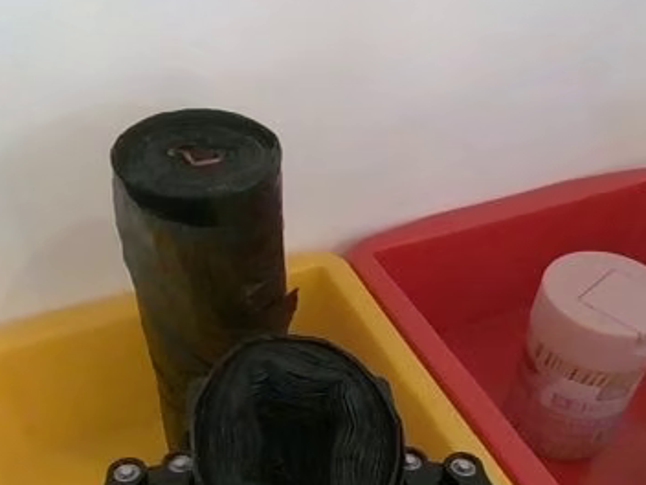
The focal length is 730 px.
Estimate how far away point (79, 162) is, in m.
0.262
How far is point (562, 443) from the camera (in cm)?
31.6
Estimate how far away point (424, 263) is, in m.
0.341
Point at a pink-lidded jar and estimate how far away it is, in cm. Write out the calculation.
Pixel: (602, 311)
Edge pixels: (527, 331), (641, 381)
Apparent size = sqrt((641 - 527)^2 + (381 - 331)^2) = 124 px
Actual size: about 4.8 cm
Distance from the camera = focal length * actual size / apparent size = 730 * 4.8 / 124 = 28.3 cm
